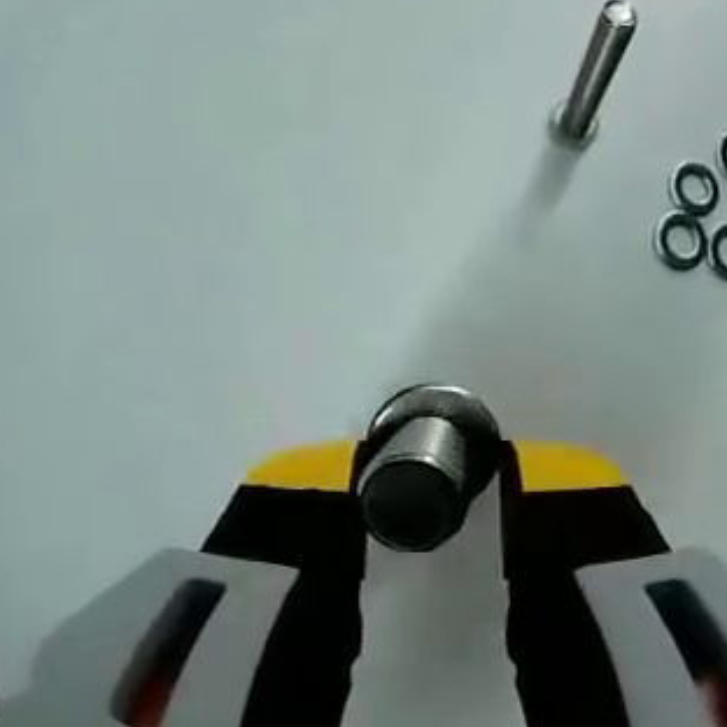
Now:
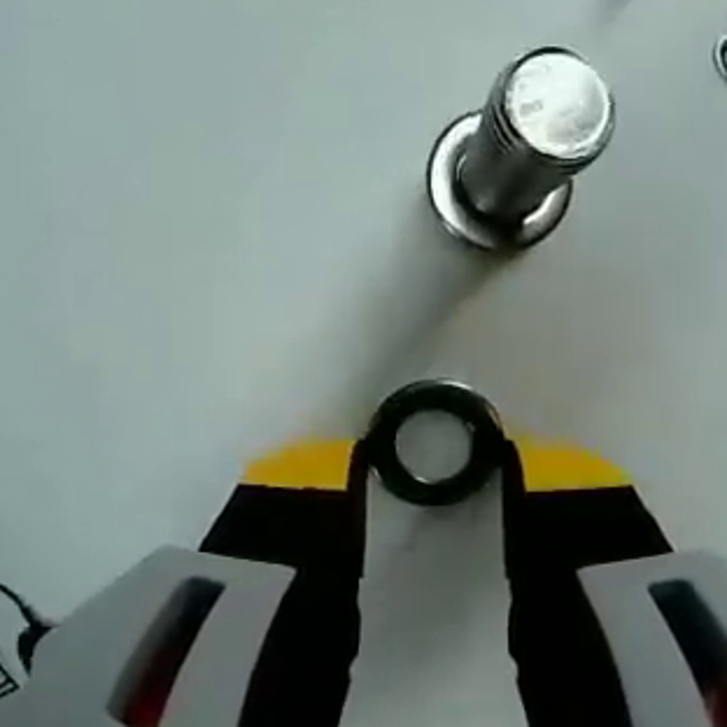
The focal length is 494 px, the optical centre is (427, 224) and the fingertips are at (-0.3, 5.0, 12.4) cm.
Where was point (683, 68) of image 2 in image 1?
[621, 265]
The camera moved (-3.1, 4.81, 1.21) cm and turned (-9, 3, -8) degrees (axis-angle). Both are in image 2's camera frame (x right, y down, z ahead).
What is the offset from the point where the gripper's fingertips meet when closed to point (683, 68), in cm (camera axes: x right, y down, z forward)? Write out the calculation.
Match in image 1: (621, 265)
Lens distortion: too large to triangulate
Estimated depth ~ 14.1 cm
Right of the camera ~ 8.4 cm
Down from the camera ~ -5.1 cm
From the fingertips = (right, down, depth) - fingertips = (8.4, -5.1, 14.1) - (-0.3, 5.0, 12.4) = (8.7, -10.1, 1.7) cm
If I closed now, would that point be between the fingertips? no
